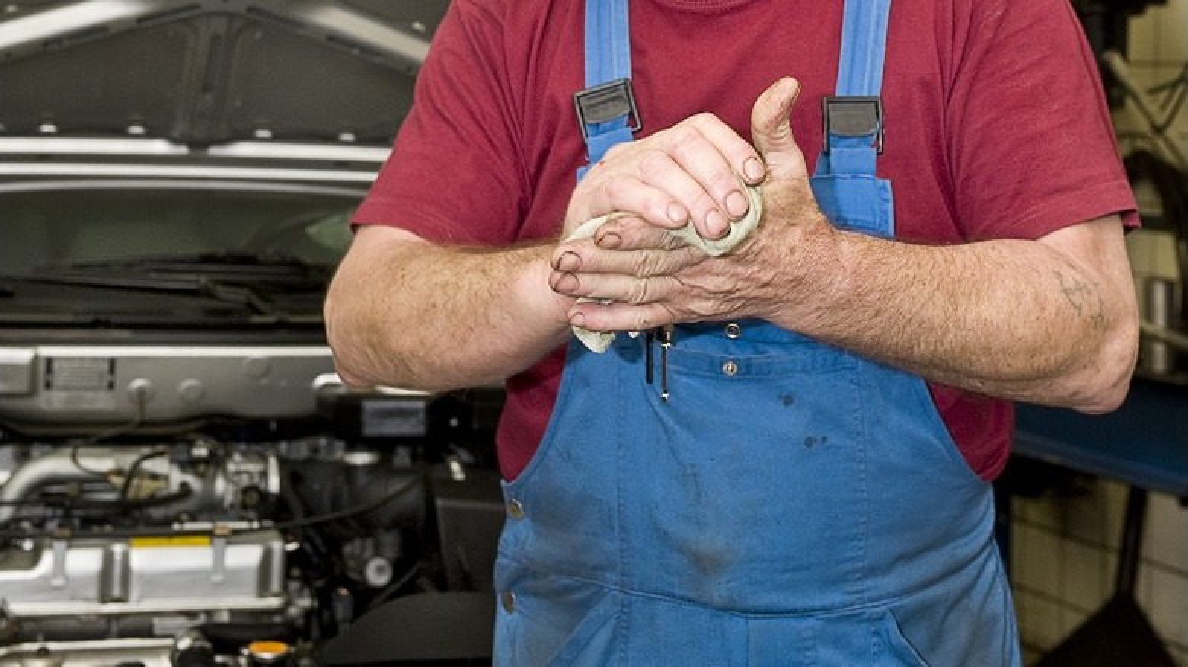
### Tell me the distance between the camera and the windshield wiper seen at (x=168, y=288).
Roughly 3.47 m.

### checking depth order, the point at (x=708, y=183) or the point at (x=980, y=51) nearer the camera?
The point at (x=708, y=183).

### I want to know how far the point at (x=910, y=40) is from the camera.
The depth is 2.25 m.

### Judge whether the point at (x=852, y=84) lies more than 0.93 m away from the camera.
Yes

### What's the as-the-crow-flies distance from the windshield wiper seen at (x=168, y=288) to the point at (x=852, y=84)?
1.53 m or so.

